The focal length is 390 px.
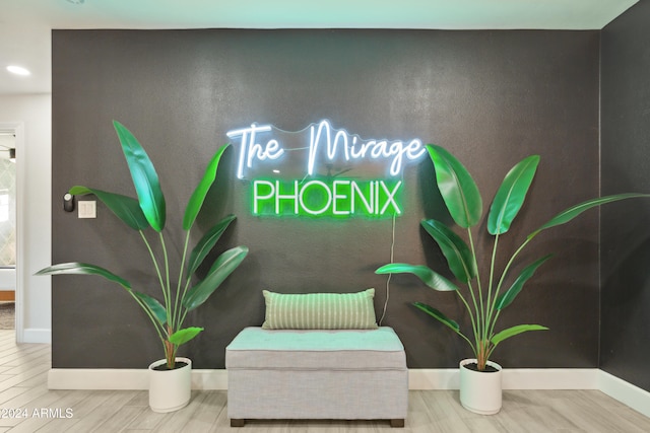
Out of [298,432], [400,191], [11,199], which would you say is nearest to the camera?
[298,432]

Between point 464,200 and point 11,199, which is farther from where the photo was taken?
point 11,199

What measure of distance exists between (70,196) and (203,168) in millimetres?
932

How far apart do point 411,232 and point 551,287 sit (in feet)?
3.50

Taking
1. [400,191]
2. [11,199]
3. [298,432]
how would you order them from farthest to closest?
[11,199] → [400,191] → [298,432]

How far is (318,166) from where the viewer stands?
108 inches

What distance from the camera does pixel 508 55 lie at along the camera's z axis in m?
2.79

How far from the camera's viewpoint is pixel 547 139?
2.77 meters

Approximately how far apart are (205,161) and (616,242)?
9.42 ft

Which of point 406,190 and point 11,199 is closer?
point 406,190

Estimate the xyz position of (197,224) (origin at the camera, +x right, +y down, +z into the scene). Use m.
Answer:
(-0.90, 0.06, 2.75)

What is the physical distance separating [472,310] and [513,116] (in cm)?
142

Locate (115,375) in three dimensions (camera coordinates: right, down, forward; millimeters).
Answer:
(-1461, 1111, 2705)

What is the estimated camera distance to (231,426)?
7.22ft

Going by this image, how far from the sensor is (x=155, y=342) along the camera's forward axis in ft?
8.99

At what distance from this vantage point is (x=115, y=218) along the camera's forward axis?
275cm

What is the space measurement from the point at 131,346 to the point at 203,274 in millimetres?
716

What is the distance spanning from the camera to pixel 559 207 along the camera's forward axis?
9.06 feet

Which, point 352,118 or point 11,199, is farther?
point 11,199

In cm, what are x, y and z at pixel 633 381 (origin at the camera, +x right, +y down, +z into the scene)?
(195, 105, 246)

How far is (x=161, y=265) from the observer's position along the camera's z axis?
2748 mm

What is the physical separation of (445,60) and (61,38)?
2.76 meters

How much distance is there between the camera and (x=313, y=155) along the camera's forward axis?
2.71 metres
